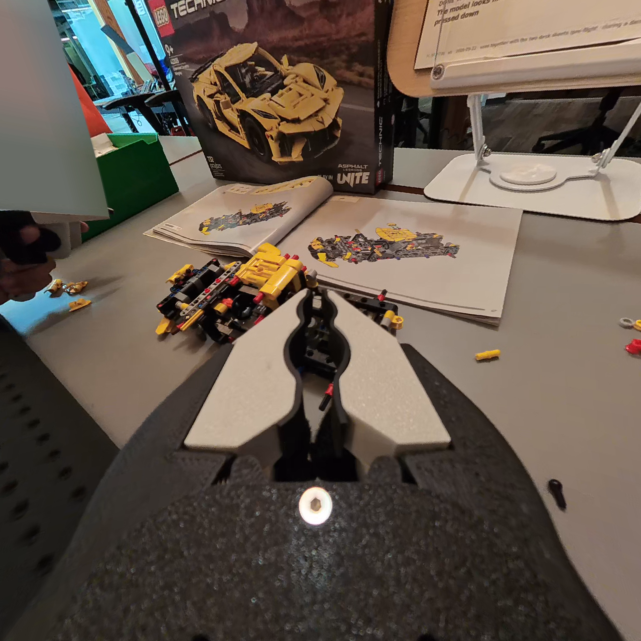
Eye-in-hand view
Question: Camera distance of the spot at (151, 368)?
1) 250 mm
2) 116 mm
3) 170 mm
Answer: 1

Question: Tell me the distance from the viewpoint to the spot at (281, 28).
1) 647 mm
2) 332 mm
3) 1260 mm
Answer: 2

Question: What is the depth value of the spot at (186, 47)?
1) 419 mm
2) 70 mm
3) 231 mm
4) 127 mm
Answer: 1

Question: What's the z-distance of the spot at (507, 231) from the camera?
1) 648 mm
2) 296 mm
3) 135 mm
Answer: 2

Question: Which one is more distant from the lens: the spot at (515, 142) or the spot at (83, 24)?
1) the spot at (515, 142)
2) the spot at (83, 24)
Answer: 2

Question: Distance of the spot at (556, 48) from the lens?
1) 1013 mm
2) 226 mm
3) 479 mm
Answer: 2

